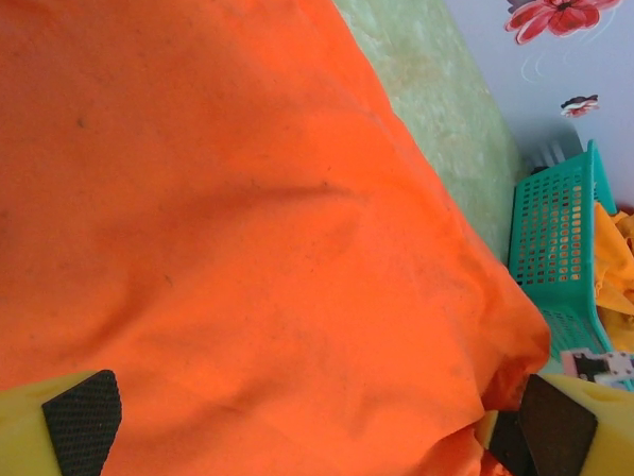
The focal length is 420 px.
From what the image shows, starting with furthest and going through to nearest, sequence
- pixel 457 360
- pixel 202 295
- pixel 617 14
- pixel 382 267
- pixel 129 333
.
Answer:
pixel 617 14
pixel 457 360
pixel 382 267
pixel 202 295
pixel 129 333

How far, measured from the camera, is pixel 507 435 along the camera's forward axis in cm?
36.7

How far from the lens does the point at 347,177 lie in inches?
11.09

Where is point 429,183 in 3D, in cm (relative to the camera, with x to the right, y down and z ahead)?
(9.2, -4.5, 34.1)

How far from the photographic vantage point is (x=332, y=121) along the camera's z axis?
270 millimetres

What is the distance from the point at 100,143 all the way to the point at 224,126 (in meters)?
0.07

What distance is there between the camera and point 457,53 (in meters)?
0.50

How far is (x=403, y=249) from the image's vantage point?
1.050 feet

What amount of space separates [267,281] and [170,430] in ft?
0.29

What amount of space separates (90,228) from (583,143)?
0.67m

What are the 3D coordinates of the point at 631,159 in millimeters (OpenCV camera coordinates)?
(468, -116, 619)

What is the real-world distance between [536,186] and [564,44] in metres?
0.19

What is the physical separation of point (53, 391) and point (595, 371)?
0.41 meters

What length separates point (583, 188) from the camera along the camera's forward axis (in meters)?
0.53

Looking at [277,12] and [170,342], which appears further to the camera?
[277,12]

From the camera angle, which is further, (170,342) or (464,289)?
(464,289)

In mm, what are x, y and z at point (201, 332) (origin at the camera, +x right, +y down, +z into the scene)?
(-57, 46, 203)

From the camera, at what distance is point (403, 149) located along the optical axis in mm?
325

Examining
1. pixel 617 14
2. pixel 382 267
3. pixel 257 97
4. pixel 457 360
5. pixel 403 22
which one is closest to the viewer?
pixel 257 97

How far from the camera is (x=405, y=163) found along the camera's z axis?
315 millimetres

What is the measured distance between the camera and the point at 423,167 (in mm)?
345

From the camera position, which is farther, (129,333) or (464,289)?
(464,289)

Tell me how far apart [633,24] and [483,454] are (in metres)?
0.48
